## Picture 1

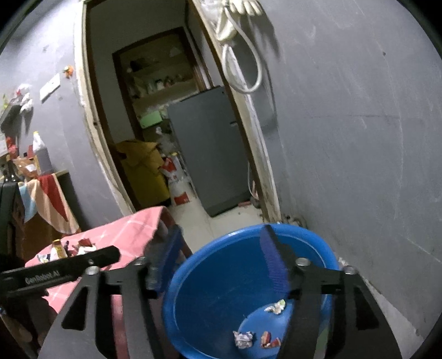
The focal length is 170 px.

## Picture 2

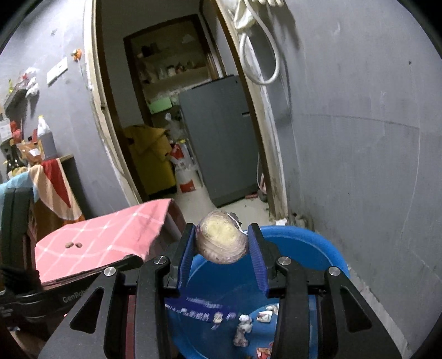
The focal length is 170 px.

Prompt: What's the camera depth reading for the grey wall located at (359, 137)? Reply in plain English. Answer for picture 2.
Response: The estimated depth of the grey wall located at (359, 137) from the camera is 35.9 centimeters.

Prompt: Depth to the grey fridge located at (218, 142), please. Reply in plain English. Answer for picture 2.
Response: From the lens, the grey fridge located at (218, 142) is about 108.7 centimeters away.

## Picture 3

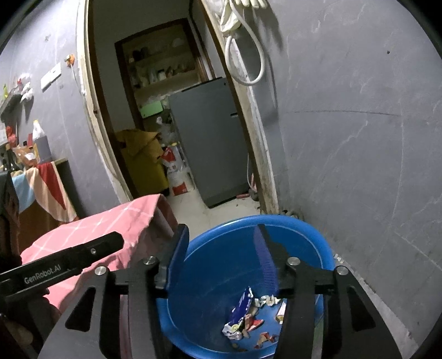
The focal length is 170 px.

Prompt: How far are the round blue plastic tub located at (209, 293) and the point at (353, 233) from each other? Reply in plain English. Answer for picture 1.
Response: Taking depth into account, the round blue plastic tub located at (209, 293) and the point at (353, 233) are 52.7 centimeters apart.

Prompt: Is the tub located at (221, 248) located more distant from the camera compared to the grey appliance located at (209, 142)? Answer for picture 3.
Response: No.

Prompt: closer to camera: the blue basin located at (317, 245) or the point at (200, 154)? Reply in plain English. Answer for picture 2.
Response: Between the blue basin located at (317, 245) and the point at (200, 154), the one more in the foreground is the blue basin located at (317, 245).

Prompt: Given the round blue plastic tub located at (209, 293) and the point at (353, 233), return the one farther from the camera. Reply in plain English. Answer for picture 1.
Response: Between the round blue plastic tub located at (209, 293) and the point at (353, 233), the more distant from the lens is the point at (353, 233).

